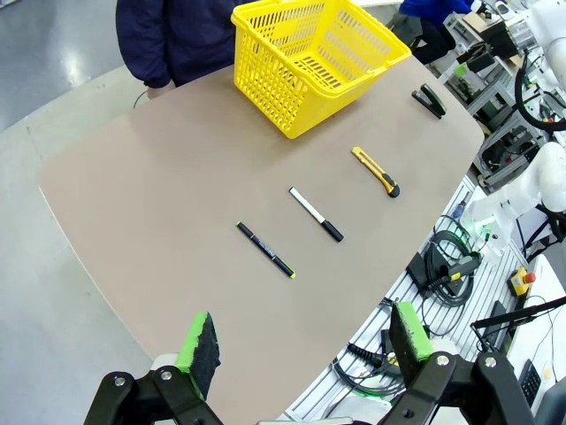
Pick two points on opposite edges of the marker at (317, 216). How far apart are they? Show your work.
Real size ≈ 13.5 cm
Endpoints: (290, 189), (341, 239)
Size in the image = √((341 − 290)² + (239 − 189)²) = 71 px
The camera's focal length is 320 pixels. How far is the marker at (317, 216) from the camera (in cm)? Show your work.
Depth = focal length × real size / size in the image = 320 × 13.5 / 71 = 60.8 cm
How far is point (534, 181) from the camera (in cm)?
73.7
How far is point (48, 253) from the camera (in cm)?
117.0
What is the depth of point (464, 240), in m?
0.921
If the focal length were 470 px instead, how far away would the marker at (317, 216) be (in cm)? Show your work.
Depth = focal length × real size / size in the image = 470 × 13.5 / 71 = 89.4 cm
